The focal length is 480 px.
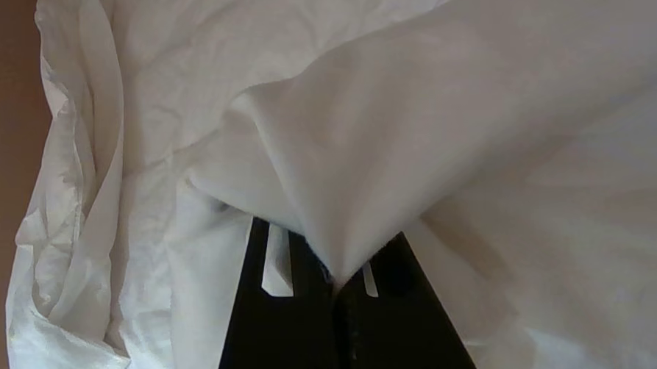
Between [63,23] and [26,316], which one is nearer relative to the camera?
[26,316]

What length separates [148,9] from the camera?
43.84 inches

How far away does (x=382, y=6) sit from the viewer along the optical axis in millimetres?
603

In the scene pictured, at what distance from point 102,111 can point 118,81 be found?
9.9cm

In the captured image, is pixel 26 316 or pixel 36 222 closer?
pixel 26 316

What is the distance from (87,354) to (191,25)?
65.6 centimetres

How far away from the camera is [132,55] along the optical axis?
1.070 m

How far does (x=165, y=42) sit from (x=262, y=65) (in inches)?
14.81

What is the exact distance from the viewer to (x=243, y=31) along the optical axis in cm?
81.7

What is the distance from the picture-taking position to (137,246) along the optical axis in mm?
773

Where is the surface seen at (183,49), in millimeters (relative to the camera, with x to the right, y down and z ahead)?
(-302, -279, 946)

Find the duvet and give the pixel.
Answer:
[398,127]

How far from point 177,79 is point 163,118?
89mm

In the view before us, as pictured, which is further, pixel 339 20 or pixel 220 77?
pixel 220 77

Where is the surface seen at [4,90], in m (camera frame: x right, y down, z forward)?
(-1.245, -0.359, 1.682)

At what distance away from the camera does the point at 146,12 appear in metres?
1.119

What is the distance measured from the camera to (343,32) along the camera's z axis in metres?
0.643

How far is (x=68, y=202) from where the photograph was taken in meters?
0.764
